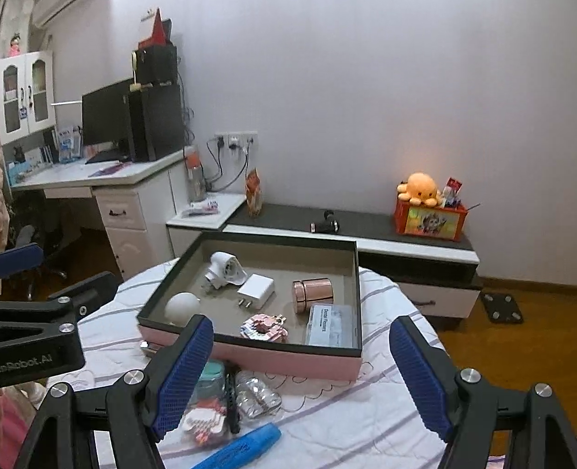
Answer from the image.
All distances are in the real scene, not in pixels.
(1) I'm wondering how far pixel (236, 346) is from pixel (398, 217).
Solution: 4 ft
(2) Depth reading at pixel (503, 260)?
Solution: 4 ft
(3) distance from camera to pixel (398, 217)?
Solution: 4 ft
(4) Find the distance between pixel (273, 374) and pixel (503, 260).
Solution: 6 ft
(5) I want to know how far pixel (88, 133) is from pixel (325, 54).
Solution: 5 ft
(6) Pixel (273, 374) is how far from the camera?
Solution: 1 ft
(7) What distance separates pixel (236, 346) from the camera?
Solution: 1 ft
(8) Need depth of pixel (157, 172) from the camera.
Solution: 4 ft
